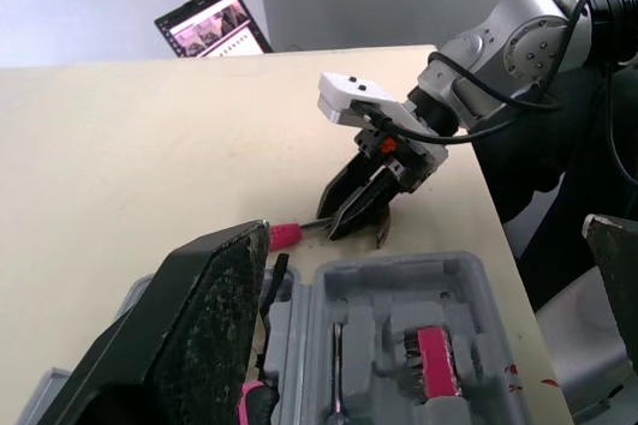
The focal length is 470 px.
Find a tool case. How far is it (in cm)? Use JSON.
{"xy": [382, 299], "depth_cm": 31.7}
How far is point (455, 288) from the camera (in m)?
0.319
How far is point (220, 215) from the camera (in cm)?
41.1
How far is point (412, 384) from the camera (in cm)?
26.4
